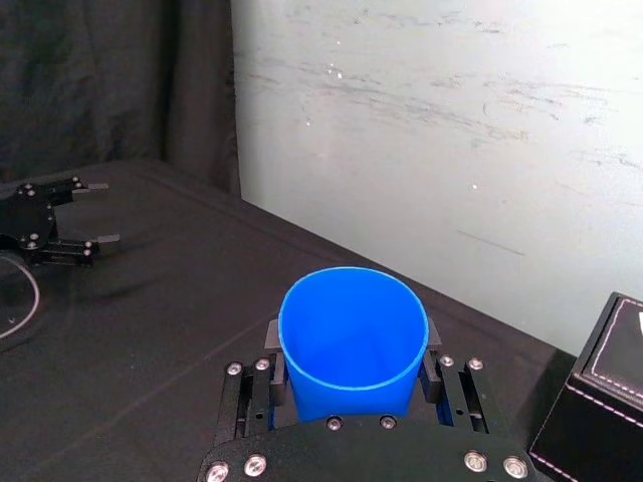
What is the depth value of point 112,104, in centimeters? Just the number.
77.1
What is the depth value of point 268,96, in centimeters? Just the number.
94.1
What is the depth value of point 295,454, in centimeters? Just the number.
11.4
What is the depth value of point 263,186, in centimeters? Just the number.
106.9
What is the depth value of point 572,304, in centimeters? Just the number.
62.0
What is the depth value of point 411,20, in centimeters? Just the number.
64.5
